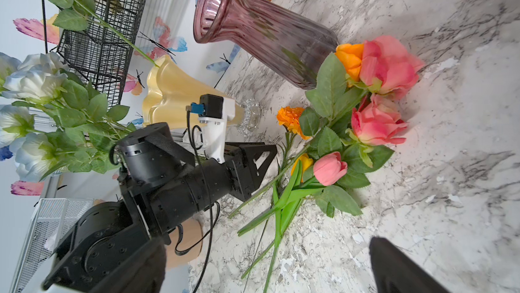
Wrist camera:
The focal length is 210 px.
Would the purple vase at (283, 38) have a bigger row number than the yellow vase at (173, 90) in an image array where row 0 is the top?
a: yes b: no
b
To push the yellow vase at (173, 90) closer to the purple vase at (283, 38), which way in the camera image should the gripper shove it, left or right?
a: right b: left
a
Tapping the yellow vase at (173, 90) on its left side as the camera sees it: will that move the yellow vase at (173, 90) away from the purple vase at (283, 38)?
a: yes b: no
b
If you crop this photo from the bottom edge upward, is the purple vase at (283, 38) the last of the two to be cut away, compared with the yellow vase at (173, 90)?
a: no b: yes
b
